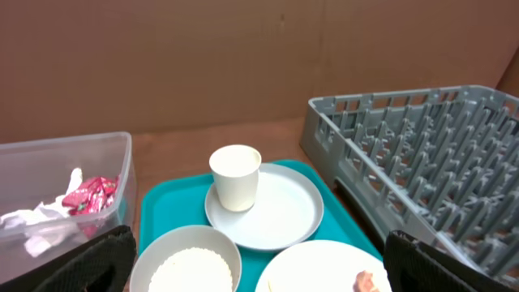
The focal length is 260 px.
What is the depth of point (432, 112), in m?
0.66
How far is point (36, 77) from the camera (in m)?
0.52
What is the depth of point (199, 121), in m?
0.65
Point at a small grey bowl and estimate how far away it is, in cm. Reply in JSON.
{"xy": [190, 236], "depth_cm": 34.2}
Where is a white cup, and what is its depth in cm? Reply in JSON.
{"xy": [235, 161], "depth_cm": 41.5}
